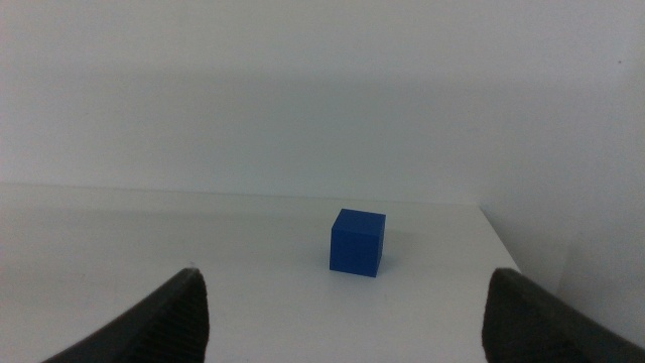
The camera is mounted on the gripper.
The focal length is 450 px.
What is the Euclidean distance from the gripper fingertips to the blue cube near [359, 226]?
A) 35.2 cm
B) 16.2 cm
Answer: A
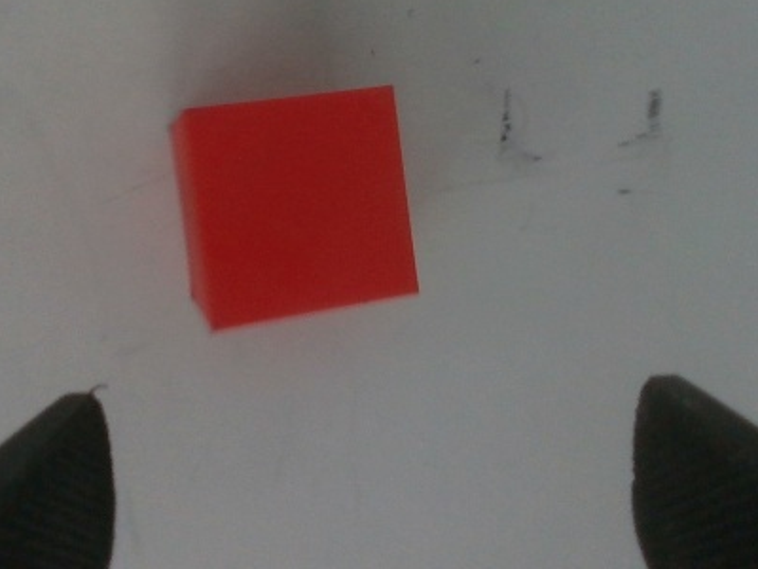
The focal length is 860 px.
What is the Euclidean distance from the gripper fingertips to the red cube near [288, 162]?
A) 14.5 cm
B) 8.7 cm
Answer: B
